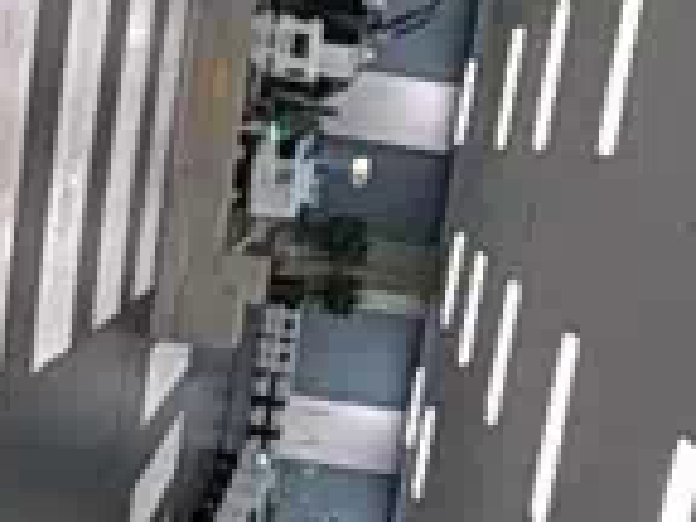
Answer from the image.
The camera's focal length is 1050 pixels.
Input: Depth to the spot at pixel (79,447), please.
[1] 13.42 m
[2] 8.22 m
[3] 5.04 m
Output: [3] 5.04 m
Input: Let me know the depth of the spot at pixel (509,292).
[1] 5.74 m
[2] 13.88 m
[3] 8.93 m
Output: [3] 8.93 m
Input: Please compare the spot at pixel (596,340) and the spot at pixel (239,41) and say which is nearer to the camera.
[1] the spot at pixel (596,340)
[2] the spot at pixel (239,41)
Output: [1] the spot at pixel (596,340)
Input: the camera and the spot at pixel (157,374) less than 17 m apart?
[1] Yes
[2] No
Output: [1] Yes
